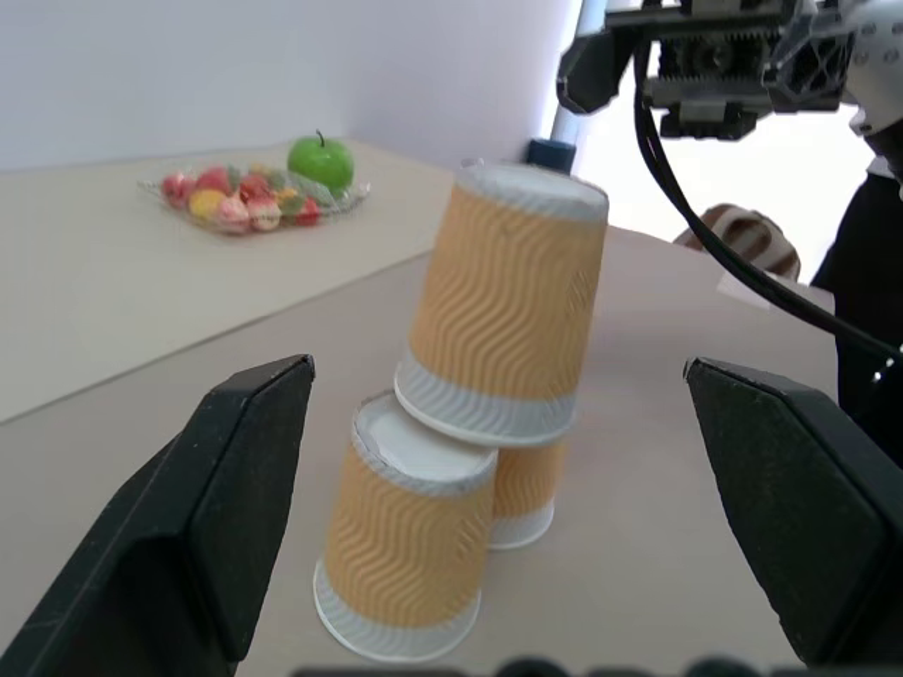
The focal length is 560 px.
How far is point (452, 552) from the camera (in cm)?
18.3
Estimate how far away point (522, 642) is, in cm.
21.9
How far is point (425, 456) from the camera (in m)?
0.179
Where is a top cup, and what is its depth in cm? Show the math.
Location: (487, 374)
Edges: (471, 442), (547, 170)
Size in pixels = sqrt((547 - 471)^2 + (442 - 170)^2) = 282 px
True size: about 9.2 cm
Depth = focal length * true size / size in pixels = 560 * 9.2 / 282 = 18.3 cm
